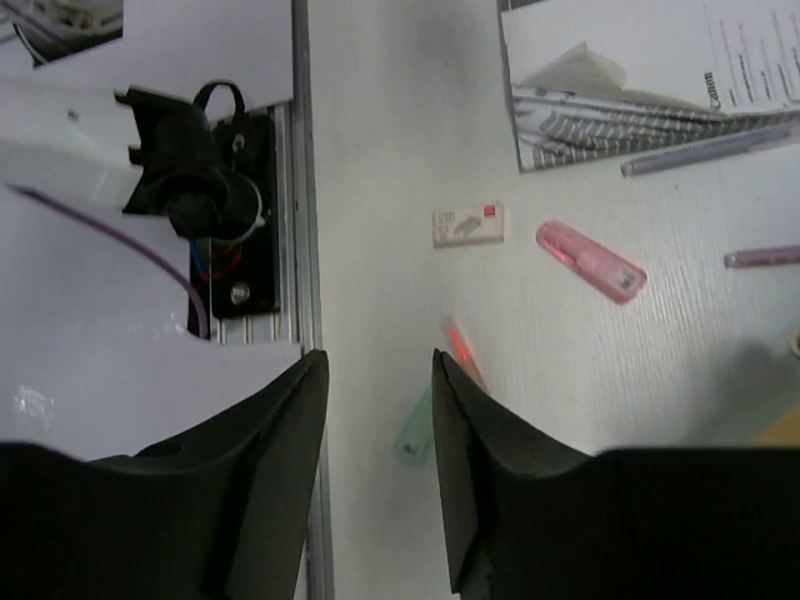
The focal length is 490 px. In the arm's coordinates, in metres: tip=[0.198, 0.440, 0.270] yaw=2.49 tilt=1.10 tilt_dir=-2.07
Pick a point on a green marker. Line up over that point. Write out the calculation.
Green marker: at (415, 431)
Going straight down, the gripper lands at: (481, 387)
Error right in the image ≈ -0.052 m
Error up in the image ≈ -0.034 m
Image right, in the arm's axes = (cos(yaw), sin(yaw)) = (cos(2.49), sin(2.49)) = (-0.795, 0.606)
Image up, in the arm's axes = (-sin(yaw), cos(yaw)) = (-0.606, -0.795)
Move = error right · image right + error up · image up = -0.052 · (-0.795, 0.606) + (-0.034) · (-0.606, -0.795) = (0.062, -0.004) m
Target = tip + move = (0.198, 0.440) + (0.062, -0.004) = (0.260, 0.436) m
Distance to move = √(0.062² + (-0.004)²) = 0.062 m
Lined up already (within 0.02 m)? 0.062 ≥ 0.02, so no
